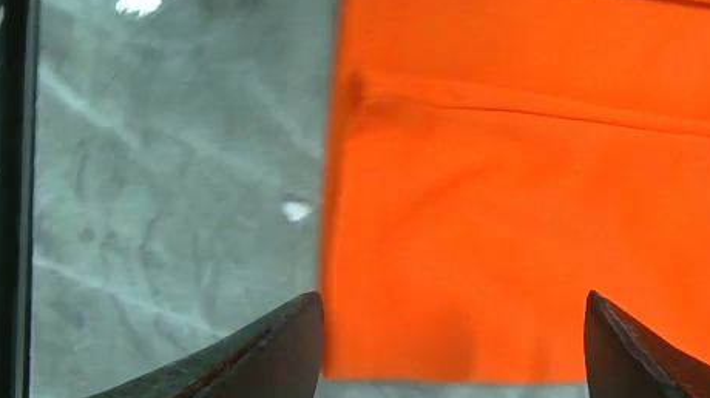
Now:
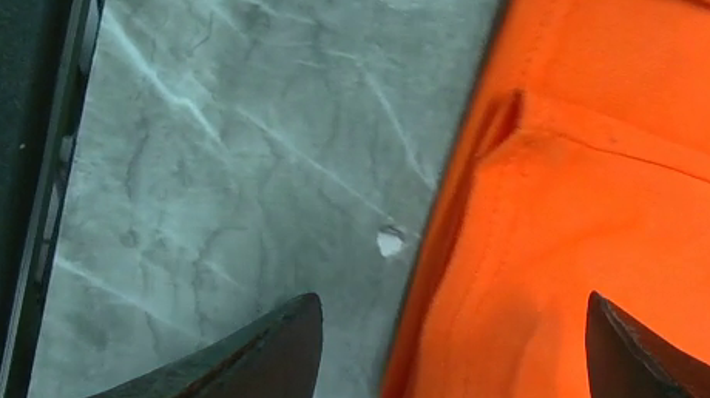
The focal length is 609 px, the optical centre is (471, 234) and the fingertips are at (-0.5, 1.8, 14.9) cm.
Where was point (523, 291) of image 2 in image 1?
[414, 238]
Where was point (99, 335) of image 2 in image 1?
[77, 316]
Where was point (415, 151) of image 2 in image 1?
[300, 132]
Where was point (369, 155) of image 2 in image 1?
[262, 141]
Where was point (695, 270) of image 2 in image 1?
[571, 196]
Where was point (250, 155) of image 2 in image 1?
[167, 156]
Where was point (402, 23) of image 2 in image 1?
[265, 35]
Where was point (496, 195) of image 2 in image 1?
[363, 159]
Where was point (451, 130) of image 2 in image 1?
[325, 110]
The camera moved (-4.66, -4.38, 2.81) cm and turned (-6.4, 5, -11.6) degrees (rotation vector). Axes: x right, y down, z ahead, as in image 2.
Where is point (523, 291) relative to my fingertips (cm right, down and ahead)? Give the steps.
Match in image 1: (414, 238)
Lens distortion: small
Corrected for the turn = (414, 238) rotated by (6.4, -5, 11.6) degrees = (367, 153)
Shift in x = 367 - 523 = -156 px
Pixels from centre = 367 - 471 = -104 px
Depth = (focal length * move right - pixels from centre * move ahead) / shift = (609 * (-4.66) - (-104) * 2.81) / (-156) = (-2837.94 - (-292.24)) / (-156) = -2545.7 / (-156) = 16.3 cm
Right of the camera = (x - centre x) * depth / focal length = (523 - 471) * 16.3 / 609 = 1.4 cm
Down from the camera = (y - centre y) * depth / focal length = (291 - 234) * 16.3 / 609 = 1.5 cm
Offset = (right, down, depth) - fingertips = (1.4, 1.5, 16.3) - (-0.5, 1.8, 14.9) = (1.9, -0.3, 1.4) cm
Would the fingertips close on that exact spot? maybe
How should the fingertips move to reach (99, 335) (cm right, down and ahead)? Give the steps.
Match in image 1: (77, 316)
Lens distortion: small
Corrected for the turn = (77, 316) rotated by (6.4, -5, 11.6) degrees = (-4, 160)
Shift in y = 160 - 335 = -175 px
Pixels from centre = 160 - 234 = -74 px
Depth = (focal length * move down - pixels from centre * move ahead) / shift = (609 * (-4.38) - (-74) * 2.81) / (-175) = (-2667.42 - (-207.94)) / (-175) = -2459.48 / (-175) = 14.1 cm
Right of the camera = (x - centre x) * depth / focal length = (99 - 471) * 14.1 / 609 = -8.6 cm
Down from the camera = (y - centre y) * depth / focal length = (335 - 234) * 14.1 / 609 = 2.3 cm
Offset = (right, down, depth) - fingertips = (-8.6, 2.3, 14.1) - (-0.5, 1.8, 14.9) = (-8.1, 0.5, -0.8) cm
Would the fingertips close on that exact spot? no
